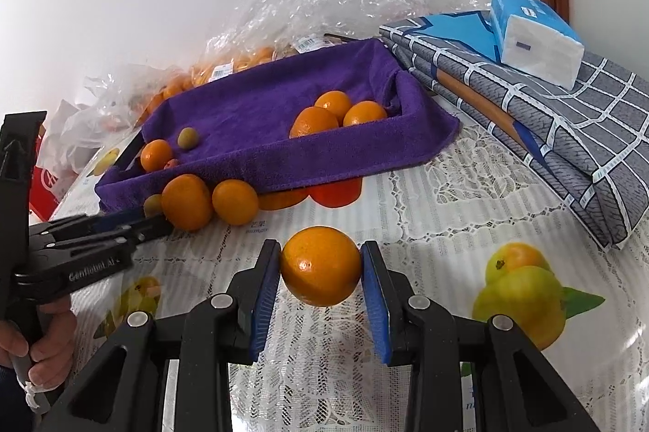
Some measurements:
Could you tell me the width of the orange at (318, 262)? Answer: 3.3 cm
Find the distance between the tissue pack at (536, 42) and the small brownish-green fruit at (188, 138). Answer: 37.6 cm
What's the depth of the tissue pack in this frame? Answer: 18.5 cm
